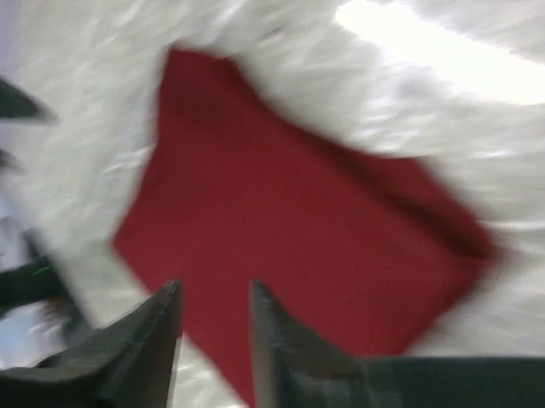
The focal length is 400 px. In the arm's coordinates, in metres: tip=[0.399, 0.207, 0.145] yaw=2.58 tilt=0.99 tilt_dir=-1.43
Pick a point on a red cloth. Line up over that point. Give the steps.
Red cloth: pixel (360, 243)
Going straight down, the gripper lands at: (364, 245)
Offset right in the picture: about -0.002 m
Offset up in the picture: about 0.001 m
Picture right, in the arm's axes = (cos(yaw), sin(yaw)) = (cos(2.58), sin(2.58)) = (-0.846, 0.533)
Picture up, in the arm's axes = (-sin(yaw), cos(yaw)) = (-0.533, -0.846)
Move = offset right * picture right + offset up * picture up = -0.002 * (-0.846, 0.533) + 0.001 * (-0.533, -0.846) = (0.001, -0.002) m
Target = tip + move = (0.399, 0.207) + (0.001, -0.002) = (0.400, 0.205) m
Length of the move = sqrt(0.001^2 + (-0.002)^2) = 0.002 m
Lined up before the move (within 0.02 m)? 0.002 < 0.02, so yes
